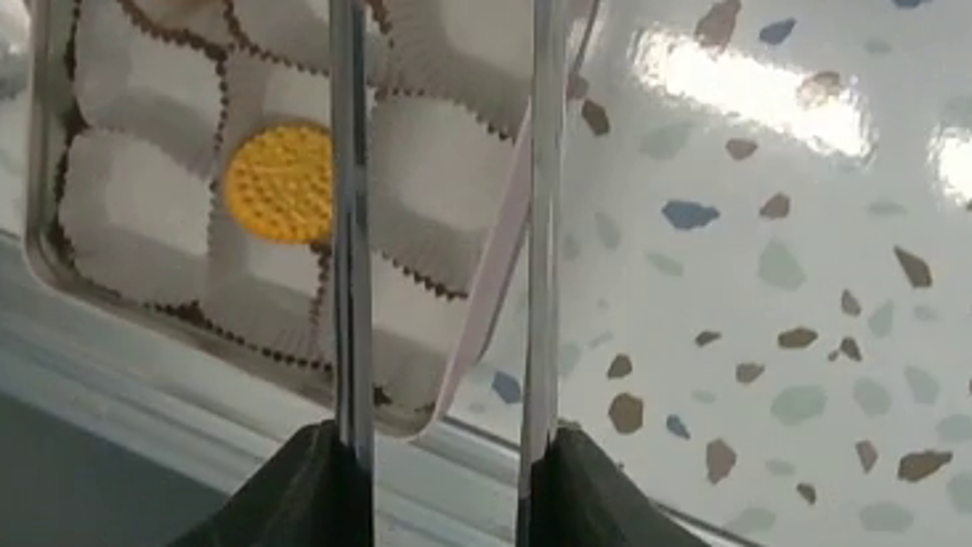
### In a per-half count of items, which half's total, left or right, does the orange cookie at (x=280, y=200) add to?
left

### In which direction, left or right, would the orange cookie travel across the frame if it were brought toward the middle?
right

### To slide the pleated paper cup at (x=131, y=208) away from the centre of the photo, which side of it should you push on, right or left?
right

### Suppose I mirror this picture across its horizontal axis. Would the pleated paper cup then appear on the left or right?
left

